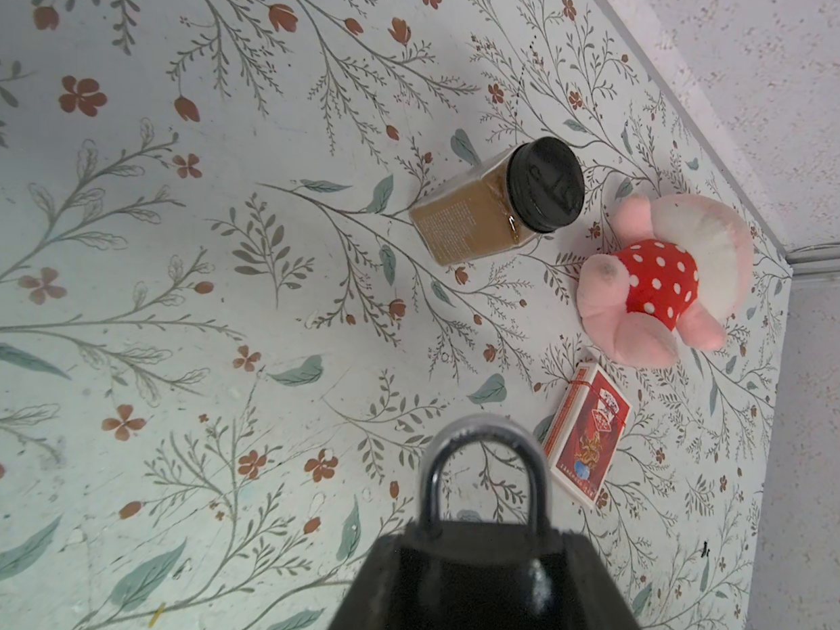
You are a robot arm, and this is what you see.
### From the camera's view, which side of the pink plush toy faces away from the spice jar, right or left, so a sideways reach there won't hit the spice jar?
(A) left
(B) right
(B)

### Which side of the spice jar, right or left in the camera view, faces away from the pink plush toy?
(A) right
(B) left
(B)

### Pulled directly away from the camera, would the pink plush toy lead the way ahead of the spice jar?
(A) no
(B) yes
(B)

